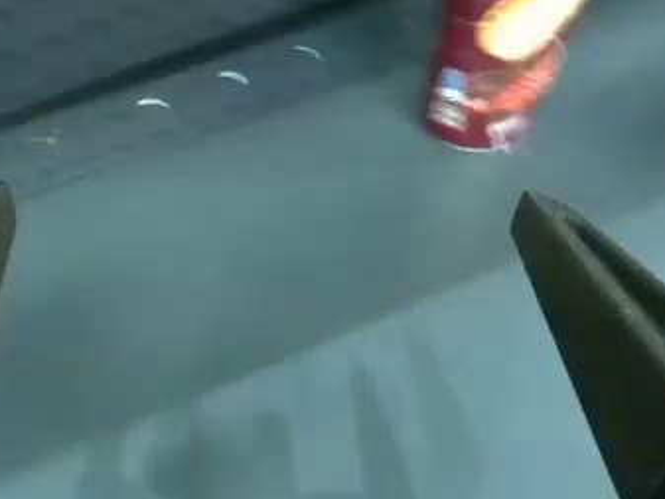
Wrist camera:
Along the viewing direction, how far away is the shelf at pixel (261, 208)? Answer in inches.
14.7
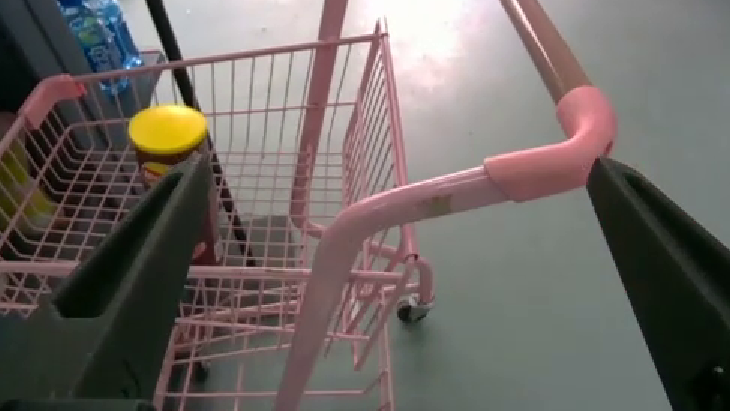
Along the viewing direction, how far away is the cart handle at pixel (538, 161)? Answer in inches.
10.7
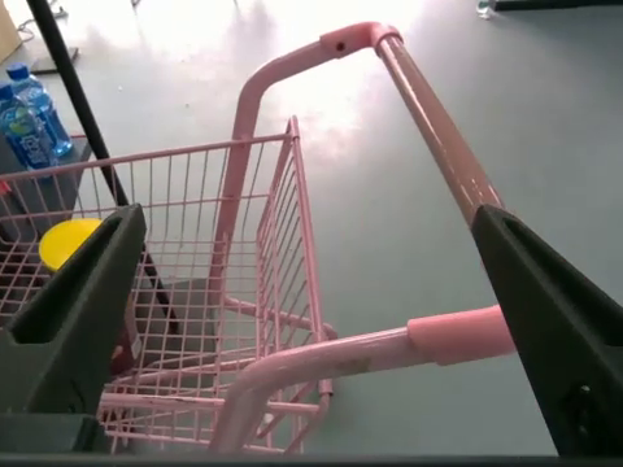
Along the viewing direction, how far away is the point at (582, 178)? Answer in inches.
69.1
